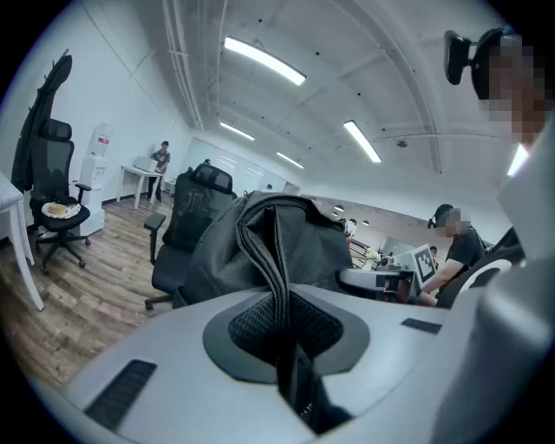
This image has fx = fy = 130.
Q: Depth estimate for the strap at pixel (276, 277), please. Use a full sentence.
A: Relative to the camera, the strap at pixel (276, 277) sits at a depth of 0.3 feet.
Q: Depth estimate for the point at (245, 180), please. Use a full sentence.
A: Relative to the camera, the point at (245, 180) sits at a depth of 17.3 feet.
Q: Depth estimate for the point at (238, 126), please. Use a full sentence.
A: Relative to the camera, the point at (238, 126) sits at a depth of 13.6 feet.
Q: Depth estimate for the point at (278, 285), please. Use a full sentence.
A: Relative to the camera, the point at (278, 285) sits at a depth of 0.3 feet.
Q: Depth estimate for the point at (311, 163), please. Use a full sentence.
A: Relative to the camera, the point at (311, 163) sits at a depth of 18.6 feet.
Q: Depth estimate for the point at (365, 140), please. Use a full sentence.
A: Relative to the camera, the point at (365, 140) sits at a depth of 6.3 feet.
